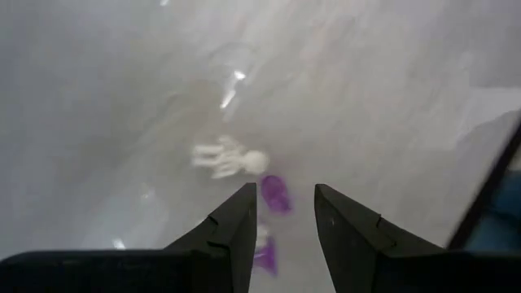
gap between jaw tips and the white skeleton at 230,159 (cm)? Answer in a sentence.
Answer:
Right now, the white skeleton at 230,159 is 3.3 cm from the gripper tips.
